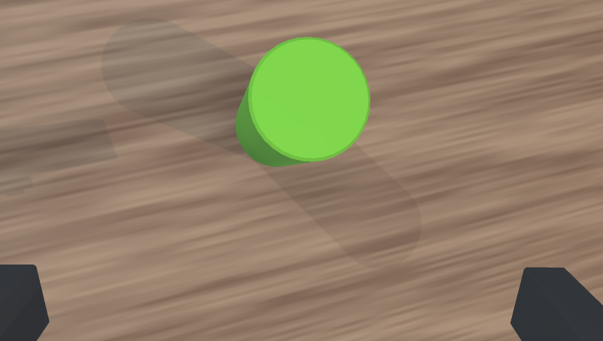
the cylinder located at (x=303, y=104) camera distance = 0.147m
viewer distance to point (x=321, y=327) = 0.227m
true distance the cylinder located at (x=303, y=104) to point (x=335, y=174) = 0.087m
